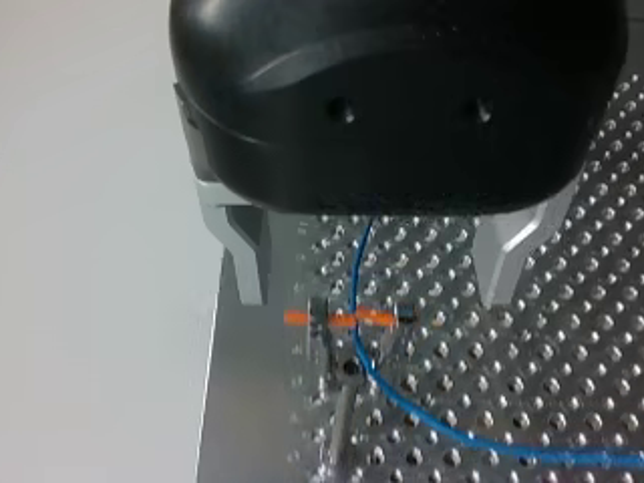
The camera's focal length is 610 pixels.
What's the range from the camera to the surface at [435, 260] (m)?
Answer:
0.385 meters
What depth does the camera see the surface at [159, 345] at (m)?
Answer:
0.352 meters
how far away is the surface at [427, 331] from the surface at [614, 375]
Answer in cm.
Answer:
10.8 centimeters
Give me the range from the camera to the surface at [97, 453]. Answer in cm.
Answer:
31.7 centimeters
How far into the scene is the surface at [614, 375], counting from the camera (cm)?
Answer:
34.5 centimeters
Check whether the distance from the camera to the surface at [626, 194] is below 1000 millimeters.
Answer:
yep
